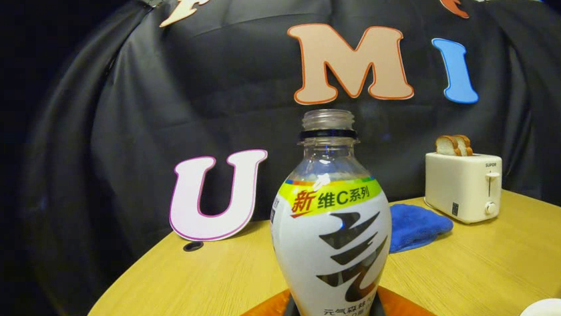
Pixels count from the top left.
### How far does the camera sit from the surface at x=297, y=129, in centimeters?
64.2 centimeters.

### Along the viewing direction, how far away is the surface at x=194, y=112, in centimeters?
It's about 65.6 centimeters away.

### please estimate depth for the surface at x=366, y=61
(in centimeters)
Roughly 60.4 centimeters.

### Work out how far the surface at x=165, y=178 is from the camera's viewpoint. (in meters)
About 0.653 meters.

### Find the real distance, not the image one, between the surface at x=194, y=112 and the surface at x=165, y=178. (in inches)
Around 10.1 inches.

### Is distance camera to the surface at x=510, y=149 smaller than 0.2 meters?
no

